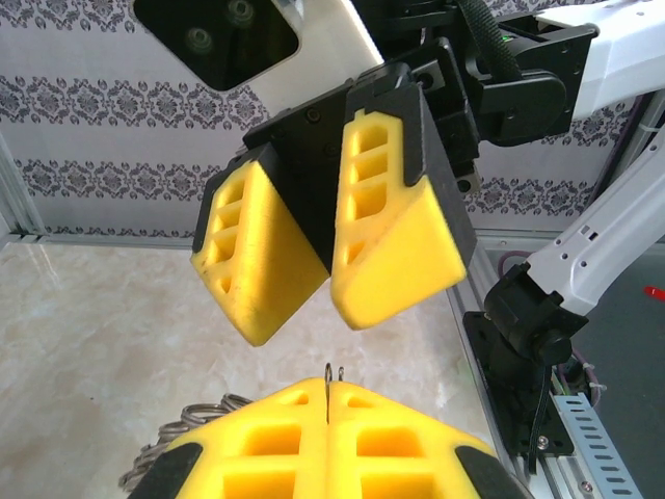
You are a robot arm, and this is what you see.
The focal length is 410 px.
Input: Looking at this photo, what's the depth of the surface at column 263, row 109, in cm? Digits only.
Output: 62.1
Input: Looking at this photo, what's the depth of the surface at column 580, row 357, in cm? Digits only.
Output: 51.8
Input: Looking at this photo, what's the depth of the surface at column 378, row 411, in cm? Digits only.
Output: 7.6
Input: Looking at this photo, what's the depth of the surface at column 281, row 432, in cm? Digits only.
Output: 7.2
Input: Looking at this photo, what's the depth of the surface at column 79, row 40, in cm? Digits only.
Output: 56.7
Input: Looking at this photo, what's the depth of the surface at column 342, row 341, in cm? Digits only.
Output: 53.3
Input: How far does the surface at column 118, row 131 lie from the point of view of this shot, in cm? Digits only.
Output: 64.6
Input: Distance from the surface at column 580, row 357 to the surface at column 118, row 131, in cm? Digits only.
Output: 74.3
